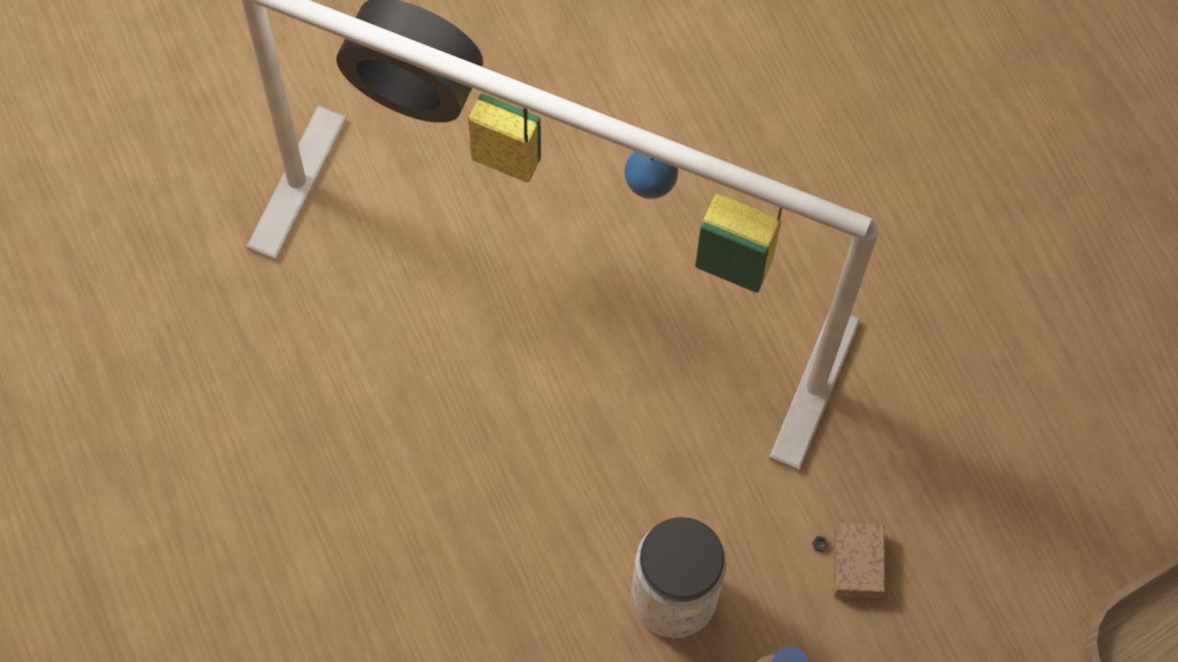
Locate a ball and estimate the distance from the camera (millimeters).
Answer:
(649,176), 1904 millimeters

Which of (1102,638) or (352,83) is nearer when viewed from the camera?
(352,83)

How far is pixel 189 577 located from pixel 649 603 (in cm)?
42.5

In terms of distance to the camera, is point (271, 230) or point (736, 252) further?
point (271, 230)

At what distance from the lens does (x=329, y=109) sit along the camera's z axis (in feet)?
7.578

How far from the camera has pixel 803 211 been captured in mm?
1859

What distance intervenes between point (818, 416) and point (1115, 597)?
1.026 feet

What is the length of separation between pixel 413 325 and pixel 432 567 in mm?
235

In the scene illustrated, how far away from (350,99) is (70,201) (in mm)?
285

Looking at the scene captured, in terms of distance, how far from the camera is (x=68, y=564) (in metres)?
2.163

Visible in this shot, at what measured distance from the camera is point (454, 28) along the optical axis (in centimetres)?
194.5

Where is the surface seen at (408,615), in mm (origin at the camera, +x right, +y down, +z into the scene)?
(-163, 256, 2151)

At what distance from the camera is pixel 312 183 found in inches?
89.89

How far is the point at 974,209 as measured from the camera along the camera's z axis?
7.533ft

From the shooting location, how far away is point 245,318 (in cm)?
224.6

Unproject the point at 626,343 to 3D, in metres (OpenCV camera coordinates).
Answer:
(0.035, 0.012, 2.244)

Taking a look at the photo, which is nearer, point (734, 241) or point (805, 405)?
point (734, 241)

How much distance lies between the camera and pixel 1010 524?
2189 mm
